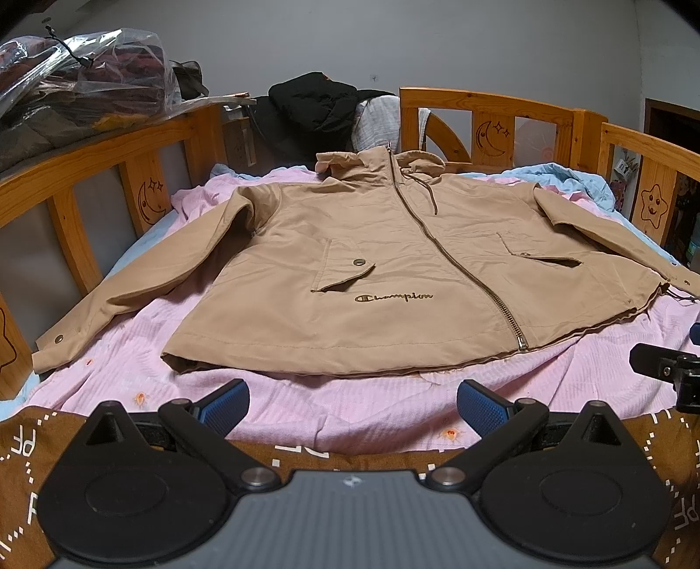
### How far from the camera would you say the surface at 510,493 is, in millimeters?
49 mm

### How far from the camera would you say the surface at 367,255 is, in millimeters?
430 mm

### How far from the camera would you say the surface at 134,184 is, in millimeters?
496 mm

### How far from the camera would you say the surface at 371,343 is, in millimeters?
274 mm

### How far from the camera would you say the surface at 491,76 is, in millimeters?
1855 mm

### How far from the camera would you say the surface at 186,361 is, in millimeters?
247 mm

